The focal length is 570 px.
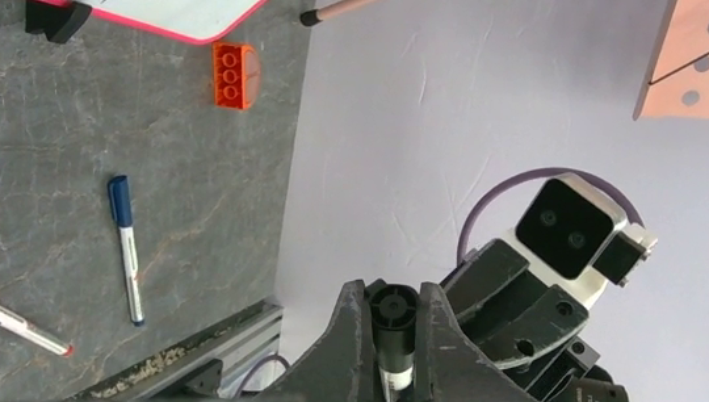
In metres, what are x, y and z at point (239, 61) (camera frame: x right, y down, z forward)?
(-0.111, -0.136, 0.573)

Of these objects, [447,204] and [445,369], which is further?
[447,204]

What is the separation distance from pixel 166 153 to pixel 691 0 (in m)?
0.54

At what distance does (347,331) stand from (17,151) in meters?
0.34

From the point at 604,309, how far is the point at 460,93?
36.7 centimetres

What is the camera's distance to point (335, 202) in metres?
0.86

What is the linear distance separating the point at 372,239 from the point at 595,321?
0.34m

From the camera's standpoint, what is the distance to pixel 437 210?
0.82 m

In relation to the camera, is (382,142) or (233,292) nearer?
(233,292)

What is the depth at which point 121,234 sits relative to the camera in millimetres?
476

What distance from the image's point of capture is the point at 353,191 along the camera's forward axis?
2.781 feet

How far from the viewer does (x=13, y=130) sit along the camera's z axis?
0.37 metres

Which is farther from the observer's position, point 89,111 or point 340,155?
point 340,155

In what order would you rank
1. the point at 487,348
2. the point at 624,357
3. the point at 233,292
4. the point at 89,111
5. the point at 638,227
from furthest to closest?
the point at 624,357
the point at 233,292
the point at 89,111
the point at 638,227
the point at 487,348

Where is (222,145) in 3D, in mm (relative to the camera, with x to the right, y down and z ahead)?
(-139, -59, 626)

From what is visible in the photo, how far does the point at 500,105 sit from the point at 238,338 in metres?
0.47

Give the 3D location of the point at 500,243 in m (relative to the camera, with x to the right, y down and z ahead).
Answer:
(0.071, 0.021, 0.271)

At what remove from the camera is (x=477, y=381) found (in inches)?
3.30

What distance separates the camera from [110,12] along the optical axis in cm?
39.0

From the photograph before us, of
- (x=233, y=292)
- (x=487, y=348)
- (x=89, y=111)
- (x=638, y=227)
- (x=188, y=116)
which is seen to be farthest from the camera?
(x=233, y=292)

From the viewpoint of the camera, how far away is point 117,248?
484 millimetres

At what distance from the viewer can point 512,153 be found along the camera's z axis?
788 mm

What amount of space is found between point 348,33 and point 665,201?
1.641ft
